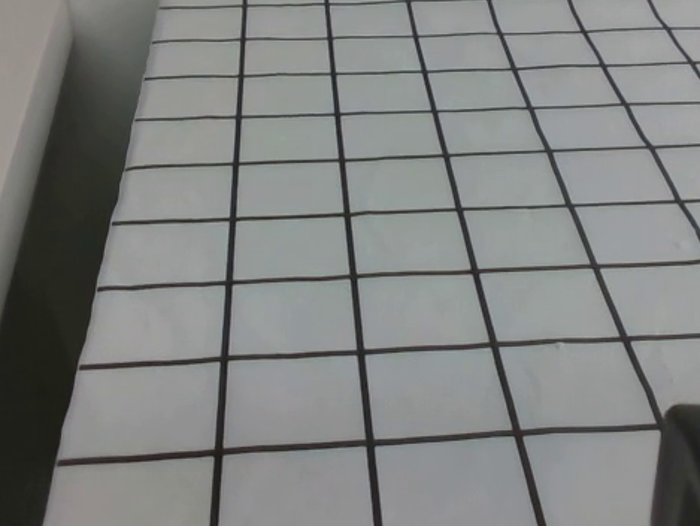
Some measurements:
Operator: Depth to the surface at x=255, y=51, please.
A: 51.1 centimetres B: 28.0 centimetres
Robot: A
Operator: Depth to the surface at x=103, y=287, please.
A: 36.6 centimetres B: 67.9 centimetres
Robot: A
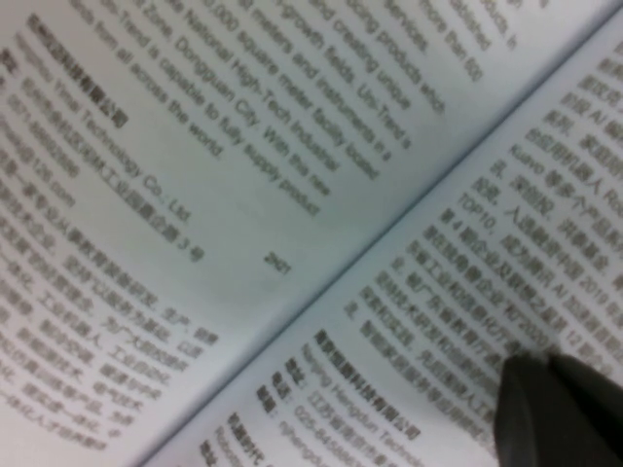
Operator: Depth to the surface at x=195, y=420, please.
A: 13.6 centimetres B: 6.4 centimetres C: 28.6 centimetres
Robot: A
Operator: Depth to the surface at x=242, y=353, please.
A: 26.6 centimetres B: 13.1 centimetres C: 53.9 centimetres
Robot: B
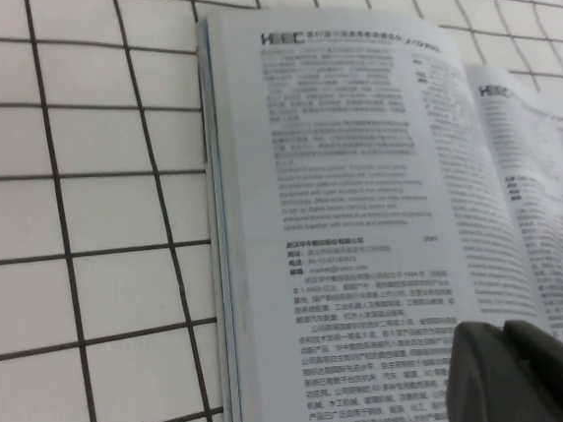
Operator: Depth to the surface at x=328, y=218, please.
A: 19.2 centimetres B: 6.0 centimetres C: 10.7 centimetres D: 34.6 centimetres
Robot: D
Operator: Depth to the surface at x=3, y=370, please.
A: 12.5 centimetres B: 55.9 centimetres C: 26.5 centimetres D: 118.0 centimetres
Robot: C
